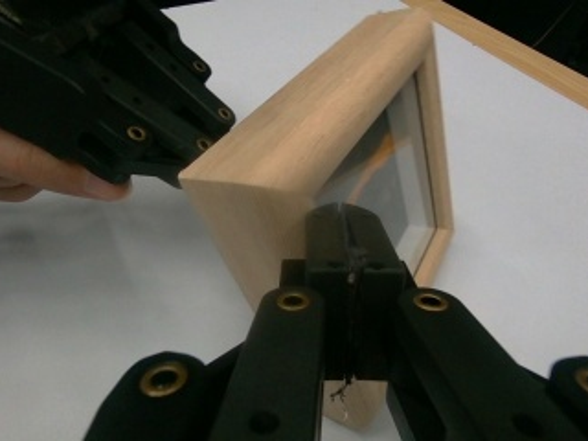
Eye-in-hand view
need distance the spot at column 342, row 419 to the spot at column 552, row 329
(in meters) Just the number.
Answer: 0.120
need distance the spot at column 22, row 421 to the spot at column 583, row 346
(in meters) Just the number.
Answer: 0.254
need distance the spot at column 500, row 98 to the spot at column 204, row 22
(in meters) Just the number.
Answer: 0.290
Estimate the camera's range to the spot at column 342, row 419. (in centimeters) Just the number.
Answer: 15.8
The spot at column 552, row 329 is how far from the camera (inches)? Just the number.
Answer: 7.8
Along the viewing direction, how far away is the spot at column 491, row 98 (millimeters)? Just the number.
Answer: 337
